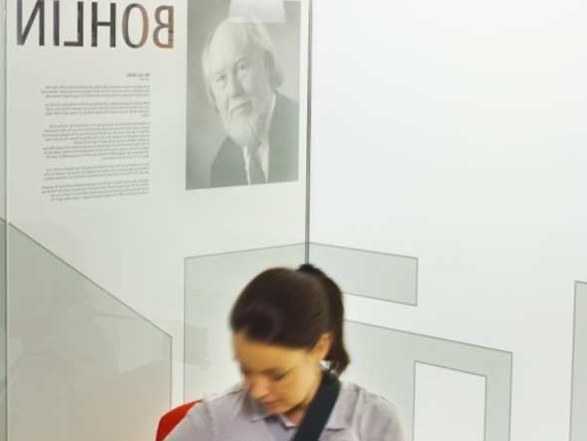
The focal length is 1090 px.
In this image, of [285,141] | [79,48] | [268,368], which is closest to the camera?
[268,368]

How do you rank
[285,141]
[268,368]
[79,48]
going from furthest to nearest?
[285,141], [79,48], [268,368]

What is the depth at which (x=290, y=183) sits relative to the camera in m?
4.41

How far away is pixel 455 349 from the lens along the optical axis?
160 inches

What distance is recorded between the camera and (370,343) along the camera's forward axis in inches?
172

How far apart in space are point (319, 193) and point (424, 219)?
52cm

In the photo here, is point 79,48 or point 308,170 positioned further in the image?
point 308,170

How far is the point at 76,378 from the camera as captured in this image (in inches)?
148

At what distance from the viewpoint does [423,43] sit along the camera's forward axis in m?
4.10

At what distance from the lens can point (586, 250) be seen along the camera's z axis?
12.1 ft

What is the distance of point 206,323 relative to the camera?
4.18 metres

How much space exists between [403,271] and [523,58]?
3.08 feet

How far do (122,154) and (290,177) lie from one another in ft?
2.77

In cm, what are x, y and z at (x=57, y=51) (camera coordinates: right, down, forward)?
(-78, -55, 357)

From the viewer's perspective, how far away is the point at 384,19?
422 cm

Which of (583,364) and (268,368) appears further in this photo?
(583,364)

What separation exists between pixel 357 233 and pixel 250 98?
69 centimetres

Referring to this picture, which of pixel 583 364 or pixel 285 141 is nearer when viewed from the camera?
pixel 583 364

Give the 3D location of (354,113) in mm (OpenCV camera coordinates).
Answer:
(241, -423, 4346)

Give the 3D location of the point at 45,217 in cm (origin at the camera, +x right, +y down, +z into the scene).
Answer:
(-82, -1, 359)

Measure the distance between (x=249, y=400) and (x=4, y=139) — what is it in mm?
1815

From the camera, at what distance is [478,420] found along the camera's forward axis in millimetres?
4012

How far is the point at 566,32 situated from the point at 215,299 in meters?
1.62
